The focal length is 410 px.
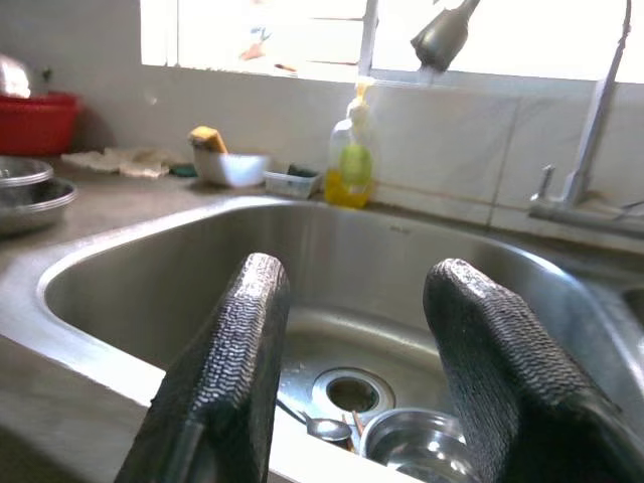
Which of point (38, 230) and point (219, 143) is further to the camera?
point (219, 143)

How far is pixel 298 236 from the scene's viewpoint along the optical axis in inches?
24.28

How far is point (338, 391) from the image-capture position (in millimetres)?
536

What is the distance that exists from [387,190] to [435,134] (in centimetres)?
11.1

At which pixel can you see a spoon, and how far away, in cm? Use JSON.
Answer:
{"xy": [322, 428], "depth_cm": 46.2}

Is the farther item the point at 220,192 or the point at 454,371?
the point at 220,192

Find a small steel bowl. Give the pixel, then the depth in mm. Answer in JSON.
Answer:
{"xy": [419, 447], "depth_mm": 417}

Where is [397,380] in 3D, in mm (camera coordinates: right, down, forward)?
(103, 196, 558)

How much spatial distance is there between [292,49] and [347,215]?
0.473 metres

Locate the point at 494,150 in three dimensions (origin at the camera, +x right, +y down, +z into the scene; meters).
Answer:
(0.244, -0.125, 0.575)

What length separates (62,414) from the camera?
17.7cm

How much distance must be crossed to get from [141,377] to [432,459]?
12.78 inches

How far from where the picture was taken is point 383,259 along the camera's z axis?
611mm

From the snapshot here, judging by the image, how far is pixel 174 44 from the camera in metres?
0.864

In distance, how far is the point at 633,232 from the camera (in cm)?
44.3

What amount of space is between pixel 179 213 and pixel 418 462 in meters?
0.381

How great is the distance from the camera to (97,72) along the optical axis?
2.786 feet

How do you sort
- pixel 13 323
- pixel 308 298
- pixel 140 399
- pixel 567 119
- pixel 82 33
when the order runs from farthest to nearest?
pixel 82 33
pixel 308 298
pixel 567 119
pixel 13 323
pixel 140 399

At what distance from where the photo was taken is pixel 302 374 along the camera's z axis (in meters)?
0.548
